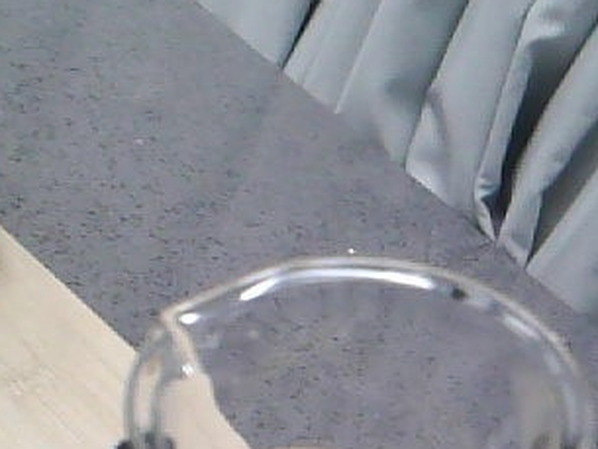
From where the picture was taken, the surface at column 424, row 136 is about 0.666 m away.
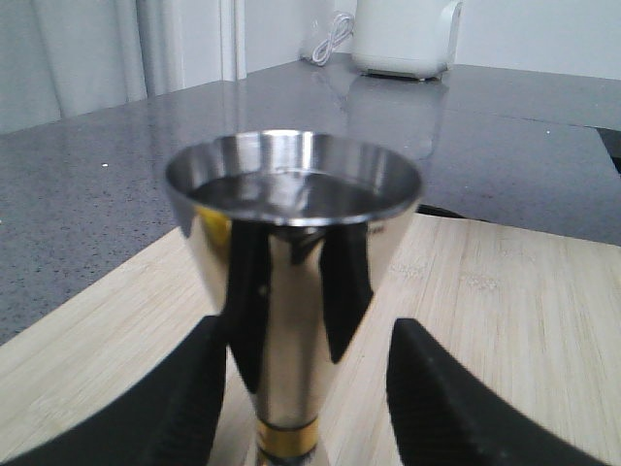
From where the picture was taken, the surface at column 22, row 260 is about 0.302 m away.
